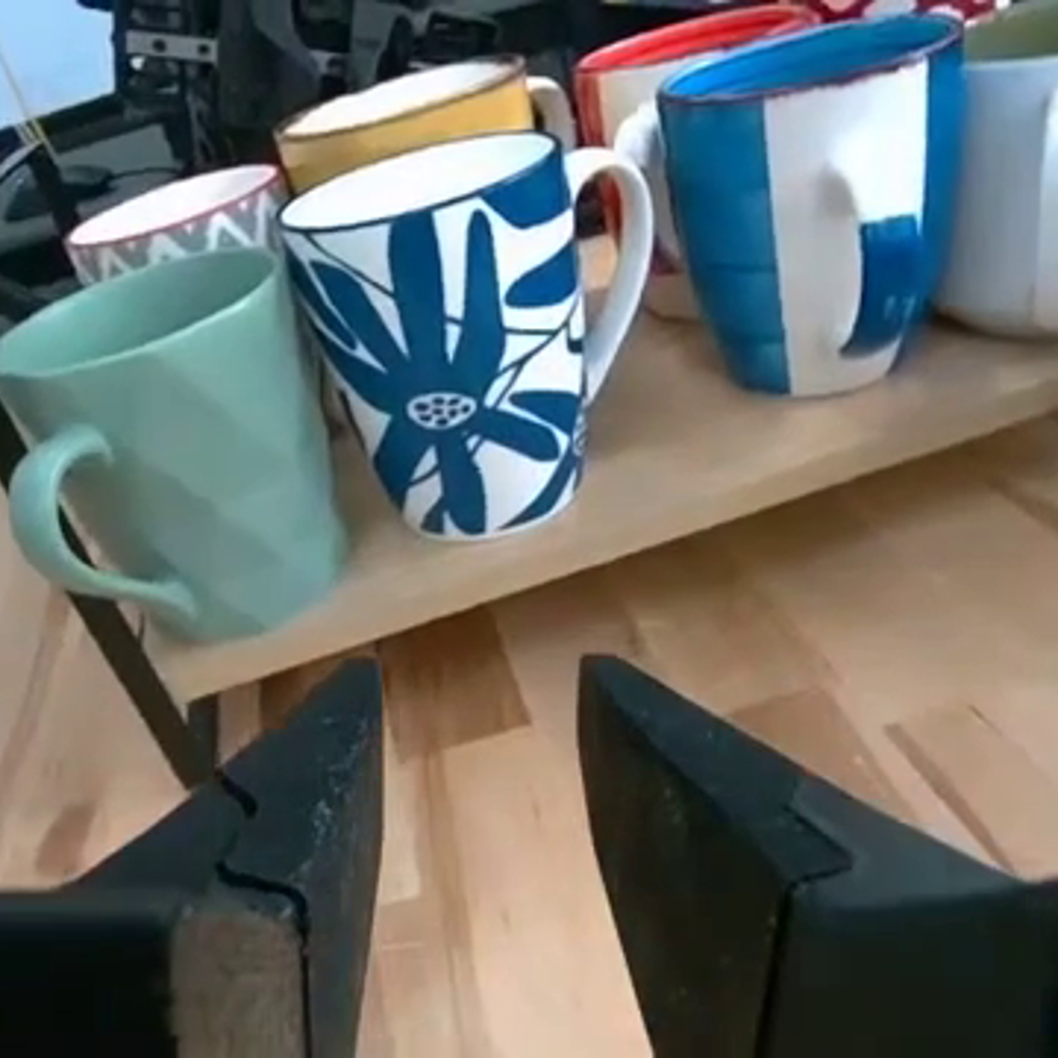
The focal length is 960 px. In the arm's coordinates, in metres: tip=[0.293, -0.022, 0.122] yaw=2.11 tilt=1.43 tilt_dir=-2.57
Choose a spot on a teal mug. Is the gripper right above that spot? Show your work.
Teal mug: pixel (177, 442)
Where the gripper would land: below the image
Offset right in the image: about -0.074 m
Offset up in the image: about 0.143 m
Image right, in the arm's axes = (cos(yaw), sin(yaw)) = (cos(2.11), sin(2.11)) = (-0.513, 0.858)
Image up, in the arm's axes = (-sin(yaw), cos(yaw)) = (-0.858, -0.513)
Move = offset right * image right + offset up * image up = -0.074 * (-0.513, 0.858) + 0.143 * (-0.858, -0.513) = (-0.085, -0.137) m
New position = tip + move = (0.293, -0.022) + (-0.085, -0.137) = (0.208, -0.159) m
Length of the move = sqrt((-0.085)^2 + (-0.137)^2) = 0.161 m
Lined up (within 0.02 m)? 0.161 >= 0.02, so no
